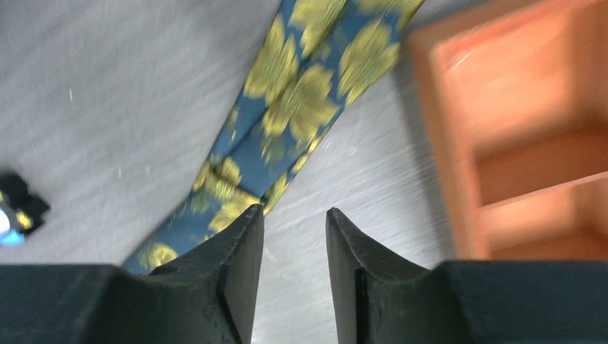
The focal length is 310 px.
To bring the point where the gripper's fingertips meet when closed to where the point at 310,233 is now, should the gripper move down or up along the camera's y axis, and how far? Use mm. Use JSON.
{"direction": "down", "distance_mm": 26}

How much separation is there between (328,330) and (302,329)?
24mm

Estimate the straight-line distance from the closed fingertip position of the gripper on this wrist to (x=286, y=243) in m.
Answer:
0.099

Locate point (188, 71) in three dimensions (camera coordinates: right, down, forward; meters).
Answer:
(-0.066, -0.062, 0.182)

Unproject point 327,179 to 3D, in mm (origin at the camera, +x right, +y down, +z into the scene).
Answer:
(19, 2, 213)

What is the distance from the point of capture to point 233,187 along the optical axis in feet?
0.672

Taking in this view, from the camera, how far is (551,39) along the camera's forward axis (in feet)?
0.530

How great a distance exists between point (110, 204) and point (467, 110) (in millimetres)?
253

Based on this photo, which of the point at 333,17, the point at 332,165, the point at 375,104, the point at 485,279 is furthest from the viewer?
the point at 332,165

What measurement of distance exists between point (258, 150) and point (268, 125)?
0.057 feet

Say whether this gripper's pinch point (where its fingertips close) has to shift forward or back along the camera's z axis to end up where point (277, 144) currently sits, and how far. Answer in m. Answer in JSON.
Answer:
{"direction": "forward", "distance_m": 0.041}

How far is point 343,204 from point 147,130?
0.142m

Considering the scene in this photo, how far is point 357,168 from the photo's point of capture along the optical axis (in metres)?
0.208

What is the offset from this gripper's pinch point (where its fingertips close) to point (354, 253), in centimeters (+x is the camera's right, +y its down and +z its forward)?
(1.8, 0.4, -6.2)

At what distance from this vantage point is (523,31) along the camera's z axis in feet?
0.528

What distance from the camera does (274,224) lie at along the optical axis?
23.3 cm

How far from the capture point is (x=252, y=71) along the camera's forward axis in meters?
0.177

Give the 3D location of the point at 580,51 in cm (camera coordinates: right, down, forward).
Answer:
(14.7, -6.5, 16.2)

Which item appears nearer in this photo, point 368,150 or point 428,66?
point 428,66

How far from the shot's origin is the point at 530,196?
0.167 meters

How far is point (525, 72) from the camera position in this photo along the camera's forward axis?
170mm

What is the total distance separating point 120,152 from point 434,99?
0.197 metres

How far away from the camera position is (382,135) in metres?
0.195

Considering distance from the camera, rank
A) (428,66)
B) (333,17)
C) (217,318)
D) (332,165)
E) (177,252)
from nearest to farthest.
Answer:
(217,318), (428,66), (333,17), (332,165), (177,252)

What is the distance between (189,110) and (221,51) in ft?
0.139

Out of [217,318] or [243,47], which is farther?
[243,47]
